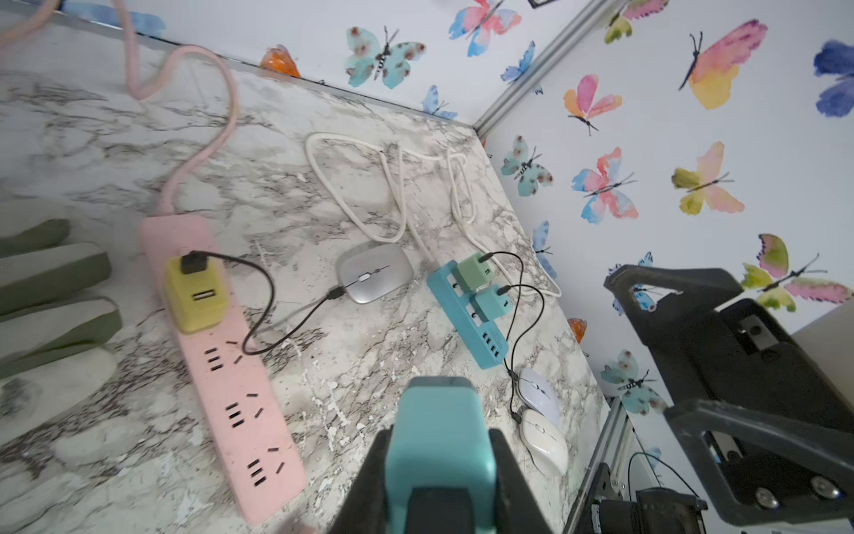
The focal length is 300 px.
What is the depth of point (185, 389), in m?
0.229
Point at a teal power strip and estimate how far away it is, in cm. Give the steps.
Pixel: (481, 336)
Edge pixels: (439, 269), (499, 364)
Apparent size = √((499 - 439)² + (364 - 269)²) = 112 px
Real size ≈ 15.7 cm
Distance from the camera = focal length × real size / apparent size = 300 × 15.7 / 112 = 42.1 cm
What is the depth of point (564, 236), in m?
0.750
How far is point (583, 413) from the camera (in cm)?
59.9
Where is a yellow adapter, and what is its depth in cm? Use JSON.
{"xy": [194, 288], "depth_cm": 19.4}
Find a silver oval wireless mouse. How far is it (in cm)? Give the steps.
Pixel: (372, 273)
Edge pixels: (363, 251), (386, 294)
Apparent size = √((386 - 363)² + (294 - 251)²) = 49 px
Real size ≈ 5.7 cm
Distance from the camera = focal length × real size / apparent size = 300 × 5.7 / 49 = 34.9 cm
